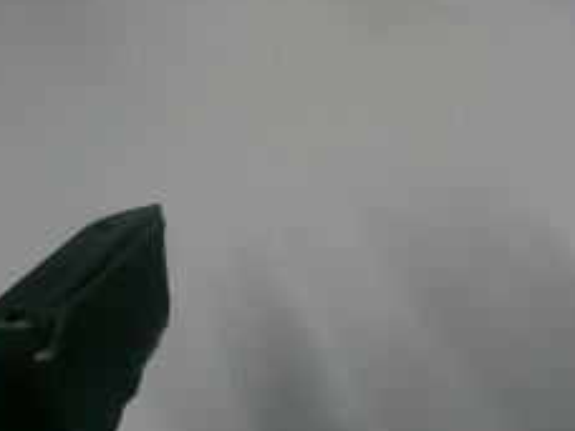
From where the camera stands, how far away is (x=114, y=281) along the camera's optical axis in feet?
0.255

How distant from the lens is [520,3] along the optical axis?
0.222m

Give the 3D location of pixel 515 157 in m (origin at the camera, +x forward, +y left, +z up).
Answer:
(0.176, -0.076, 0.019)

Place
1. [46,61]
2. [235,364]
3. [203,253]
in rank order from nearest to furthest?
[235,364] → [203,253] → [46,61]

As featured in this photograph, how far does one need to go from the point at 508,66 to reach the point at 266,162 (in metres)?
0.100

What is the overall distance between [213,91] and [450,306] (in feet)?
0.400

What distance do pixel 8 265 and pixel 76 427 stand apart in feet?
0.406

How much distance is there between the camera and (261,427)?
0.138m

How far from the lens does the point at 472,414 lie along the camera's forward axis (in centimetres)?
13.2

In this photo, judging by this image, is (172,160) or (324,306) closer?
(324,306)

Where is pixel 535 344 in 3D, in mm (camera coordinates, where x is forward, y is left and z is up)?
(140, -66, -34)

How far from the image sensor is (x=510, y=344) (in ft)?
0.461

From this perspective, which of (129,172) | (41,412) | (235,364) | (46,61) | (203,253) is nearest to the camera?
(41,412)

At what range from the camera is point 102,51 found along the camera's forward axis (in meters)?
0.237

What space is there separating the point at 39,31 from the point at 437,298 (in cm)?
21.1

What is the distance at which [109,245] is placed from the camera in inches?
3.21

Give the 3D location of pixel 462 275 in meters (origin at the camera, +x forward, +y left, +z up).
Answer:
(0.154, -0.051, -0.017)

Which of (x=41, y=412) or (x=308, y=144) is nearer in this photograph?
(x=41, y=412)

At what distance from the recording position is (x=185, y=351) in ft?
0.503

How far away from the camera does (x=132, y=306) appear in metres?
0.084

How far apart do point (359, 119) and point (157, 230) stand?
118 millimetres

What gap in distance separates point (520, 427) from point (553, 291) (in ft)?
0.130

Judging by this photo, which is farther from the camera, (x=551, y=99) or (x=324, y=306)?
(x=551, y=99)
